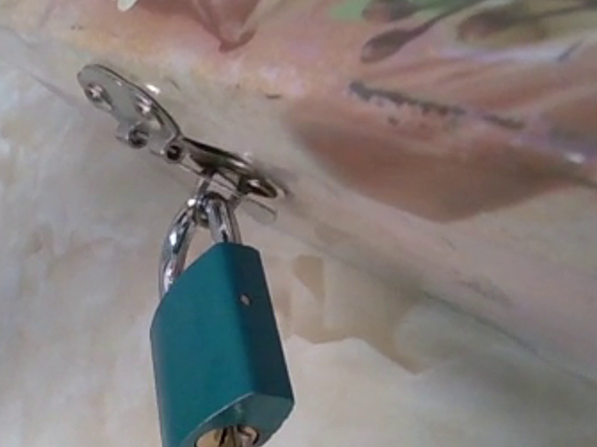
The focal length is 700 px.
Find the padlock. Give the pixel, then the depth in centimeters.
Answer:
(221,357), 8.5 centimeters

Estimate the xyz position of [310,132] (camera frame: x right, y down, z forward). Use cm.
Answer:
(0.1, -0.8, 6.6)

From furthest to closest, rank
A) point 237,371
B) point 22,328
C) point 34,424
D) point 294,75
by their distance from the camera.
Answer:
point 22,328 > point 34,424 > point 237,371 > point 294,75

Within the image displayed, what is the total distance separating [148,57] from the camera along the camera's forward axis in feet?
0.263

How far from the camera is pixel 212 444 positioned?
0.088 metres

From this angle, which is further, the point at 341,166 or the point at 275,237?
the point at 275,237

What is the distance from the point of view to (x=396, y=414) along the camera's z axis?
135 mm

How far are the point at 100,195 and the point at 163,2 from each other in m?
0.168

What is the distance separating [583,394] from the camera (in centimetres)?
11.8

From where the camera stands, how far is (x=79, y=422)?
0.624 ft

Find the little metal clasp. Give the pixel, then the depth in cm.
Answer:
(175, 148), 10.3 cm

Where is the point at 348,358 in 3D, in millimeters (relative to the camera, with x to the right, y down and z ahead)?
(10, 29, 148)

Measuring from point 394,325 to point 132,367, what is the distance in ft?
0.262

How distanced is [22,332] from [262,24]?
19.5 centimetres

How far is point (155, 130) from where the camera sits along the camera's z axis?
0.100 metres

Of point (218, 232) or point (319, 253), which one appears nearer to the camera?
point (218, 232)

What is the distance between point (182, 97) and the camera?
0.268 ft

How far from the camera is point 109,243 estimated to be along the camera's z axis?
22.4cm
